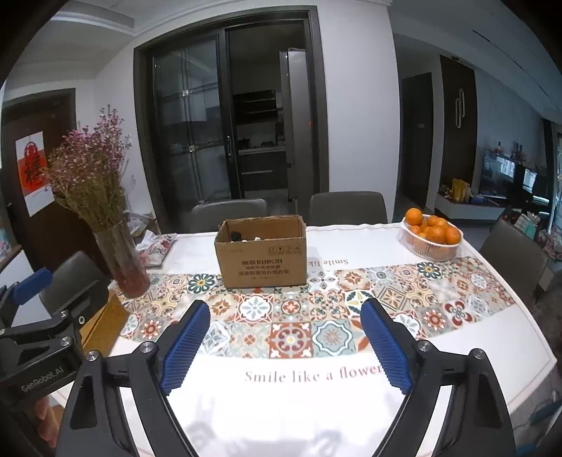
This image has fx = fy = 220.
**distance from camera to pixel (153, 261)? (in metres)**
roughly 0.690 metres

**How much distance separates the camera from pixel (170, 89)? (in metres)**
roughly 1.292 metres

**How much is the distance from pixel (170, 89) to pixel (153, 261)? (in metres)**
roughly 1.549 metres

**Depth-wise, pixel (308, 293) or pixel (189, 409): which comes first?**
pixel (189, 409)

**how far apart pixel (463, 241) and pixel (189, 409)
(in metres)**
roughly 1.094 metres

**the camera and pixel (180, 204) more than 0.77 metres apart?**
yes

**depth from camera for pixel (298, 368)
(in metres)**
roughly 0.377 metres

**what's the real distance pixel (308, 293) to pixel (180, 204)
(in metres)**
roughly 1.726 metres

